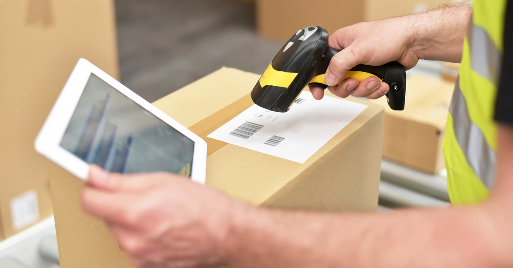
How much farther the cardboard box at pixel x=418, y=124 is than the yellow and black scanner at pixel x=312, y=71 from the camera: 42.7 centimetres.
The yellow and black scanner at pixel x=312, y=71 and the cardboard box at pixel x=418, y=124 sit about 48.6 centimetres from each other.
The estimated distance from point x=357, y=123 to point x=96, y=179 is 36.2 centimetres.
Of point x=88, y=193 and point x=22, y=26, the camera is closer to point x=88, y=193.
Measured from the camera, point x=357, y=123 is 87.2 centimetres away.
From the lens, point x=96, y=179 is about 63.3 centimetres away.
